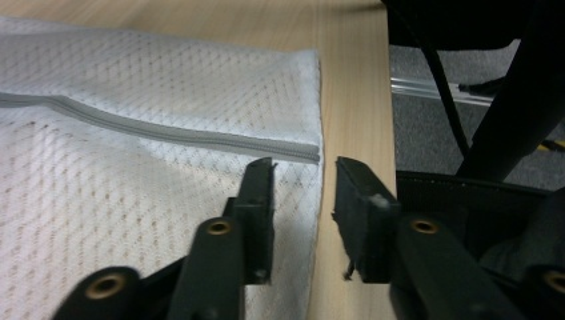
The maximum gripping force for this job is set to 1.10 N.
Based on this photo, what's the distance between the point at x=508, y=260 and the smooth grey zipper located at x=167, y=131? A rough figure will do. 22 cm
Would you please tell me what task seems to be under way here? The gripper seems to be reaching for the edge of a white mesh bag, perhaps to grasp it or work its zipper.
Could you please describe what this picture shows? A black two-fingered gripper is held over the corner of a white mesh fabric item with a grey zipper, which lies on a light wooden surface, with a grey floor and some black objects off to the right.
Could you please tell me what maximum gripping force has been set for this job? The maximum gripping force is set to 1.10 N.
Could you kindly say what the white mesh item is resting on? On a light wooden surface.
